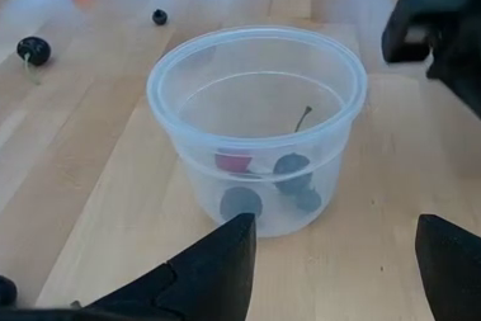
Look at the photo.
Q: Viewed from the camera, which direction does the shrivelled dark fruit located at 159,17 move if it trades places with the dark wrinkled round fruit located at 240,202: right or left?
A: right
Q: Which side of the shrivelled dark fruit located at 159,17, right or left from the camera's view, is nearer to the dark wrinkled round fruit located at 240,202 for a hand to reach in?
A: right
